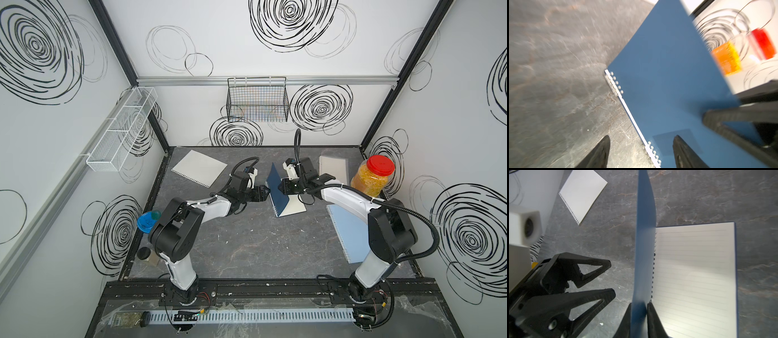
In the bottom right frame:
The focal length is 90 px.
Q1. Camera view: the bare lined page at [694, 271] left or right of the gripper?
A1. Right.

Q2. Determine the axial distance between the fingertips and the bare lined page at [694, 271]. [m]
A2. 0.084 meters.

